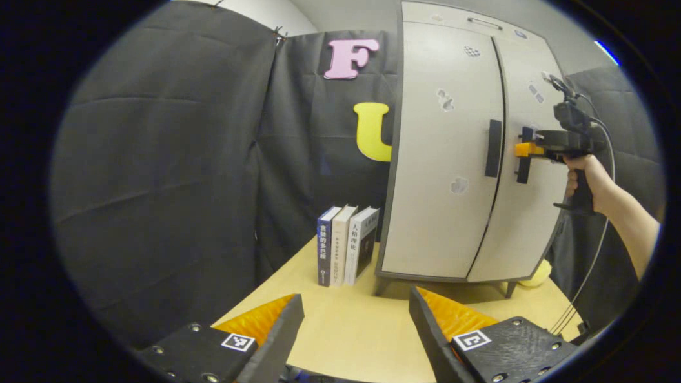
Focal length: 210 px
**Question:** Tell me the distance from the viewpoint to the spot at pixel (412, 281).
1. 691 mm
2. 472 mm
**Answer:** 1.

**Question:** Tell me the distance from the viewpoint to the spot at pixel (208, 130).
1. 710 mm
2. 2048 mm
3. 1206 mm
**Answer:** 1.

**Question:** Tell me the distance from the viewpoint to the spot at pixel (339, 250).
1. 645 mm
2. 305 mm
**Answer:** 1.

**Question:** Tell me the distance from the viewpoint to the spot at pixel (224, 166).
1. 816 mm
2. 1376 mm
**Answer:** 1.

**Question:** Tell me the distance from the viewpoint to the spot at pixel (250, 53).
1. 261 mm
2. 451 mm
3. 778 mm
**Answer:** 3.

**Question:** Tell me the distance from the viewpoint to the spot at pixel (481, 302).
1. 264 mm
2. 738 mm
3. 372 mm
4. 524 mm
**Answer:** 4.

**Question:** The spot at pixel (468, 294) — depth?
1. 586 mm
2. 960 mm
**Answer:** 1.

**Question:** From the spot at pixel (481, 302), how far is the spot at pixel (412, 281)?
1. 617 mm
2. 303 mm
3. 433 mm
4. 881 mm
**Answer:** 2.

